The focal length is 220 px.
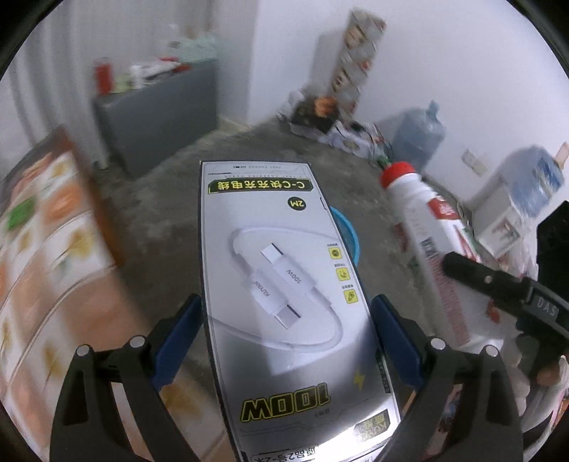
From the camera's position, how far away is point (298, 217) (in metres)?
0.126

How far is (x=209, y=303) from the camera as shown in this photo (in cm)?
9.3

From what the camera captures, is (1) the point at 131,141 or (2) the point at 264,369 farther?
(1) the point at 131,141

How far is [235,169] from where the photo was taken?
139mm

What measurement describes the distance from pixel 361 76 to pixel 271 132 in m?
0.609

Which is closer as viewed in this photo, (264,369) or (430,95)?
(264,369)

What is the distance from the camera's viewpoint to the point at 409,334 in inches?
2.93

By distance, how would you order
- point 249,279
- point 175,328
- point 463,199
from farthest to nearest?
point 463,199
point 249,279
point 175,328

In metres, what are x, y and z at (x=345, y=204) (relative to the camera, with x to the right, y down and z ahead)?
(0.260, -0.146, 0.900)

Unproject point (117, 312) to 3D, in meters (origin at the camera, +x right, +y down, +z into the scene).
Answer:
(-0.158, 0.070, 0.154)

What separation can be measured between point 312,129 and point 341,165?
0.251 meters

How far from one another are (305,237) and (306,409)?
3.47 inches

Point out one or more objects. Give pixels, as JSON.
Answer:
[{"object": "flat grey cable box", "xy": [285, 284]}]

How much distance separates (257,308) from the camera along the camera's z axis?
9.5cm

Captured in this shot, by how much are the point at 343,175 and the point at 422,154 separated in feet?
1.595

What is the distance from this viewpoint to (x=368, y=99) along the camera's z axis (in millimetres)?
1043

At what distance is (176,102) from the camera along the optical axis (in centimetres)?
73.4

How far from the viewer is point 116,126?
0.569 meters
